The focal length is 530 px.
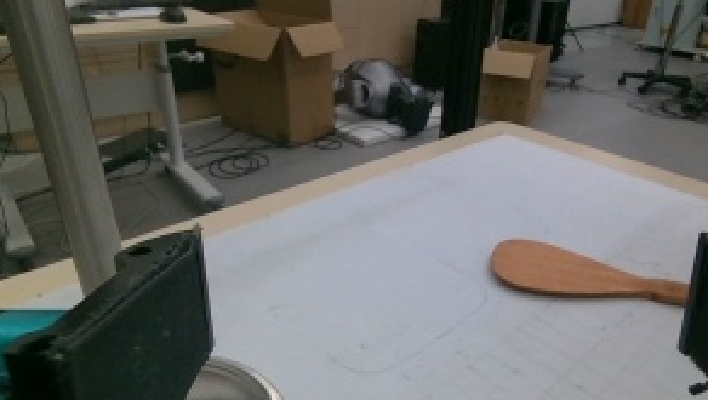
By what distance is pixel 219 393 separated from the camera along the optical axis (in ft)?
1.031

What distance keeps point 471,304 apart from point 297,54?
1.937 m

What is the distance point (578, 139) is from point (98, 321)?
2771 mm

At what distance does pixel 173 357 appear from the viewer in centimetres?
7.8

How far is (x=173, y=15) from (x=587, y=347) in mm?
1522

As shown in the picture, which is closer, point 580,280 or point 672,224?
point 580,280

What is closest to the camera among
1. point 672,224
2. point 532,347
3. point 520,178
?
point 532,347

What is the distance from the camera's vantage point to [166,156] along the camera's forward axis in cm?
215.9

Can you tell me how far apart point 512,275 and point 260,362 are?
0.212m

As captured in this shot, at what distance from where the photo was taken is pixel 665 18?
389.9 cm

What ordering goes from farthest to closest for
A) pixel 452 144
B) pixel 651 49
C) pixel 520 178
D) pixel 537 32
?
pixel 651 49 > pixel 537 32 > pixel 452 144 > pixel 520 178

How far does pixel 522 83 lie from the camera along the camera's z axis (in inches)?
100.94

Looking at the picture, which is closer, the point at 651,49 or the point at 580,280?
the point at 580,280

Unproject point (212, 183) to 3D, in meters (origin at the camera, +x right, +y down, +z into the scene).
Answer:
(-0.527, -0.061, 2.025)

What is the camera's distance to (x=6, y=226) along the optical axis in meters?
1.645

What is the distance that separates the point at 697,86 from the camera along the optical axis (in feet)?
10.599

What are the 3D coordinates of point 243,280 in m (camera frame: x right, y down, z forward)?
(-0.088, 0.065, 0.429)

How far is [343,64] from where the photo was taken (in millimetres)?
3082

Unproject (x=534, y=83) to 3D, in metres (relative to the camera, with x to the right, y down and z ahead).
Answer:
(0.926, -0.594, 2.659)

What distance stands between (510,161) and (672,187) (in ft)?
0.631

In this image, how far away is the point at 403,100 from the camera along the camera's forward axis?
2.521 metres

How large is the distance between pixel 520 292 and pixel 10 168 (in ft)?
7.298
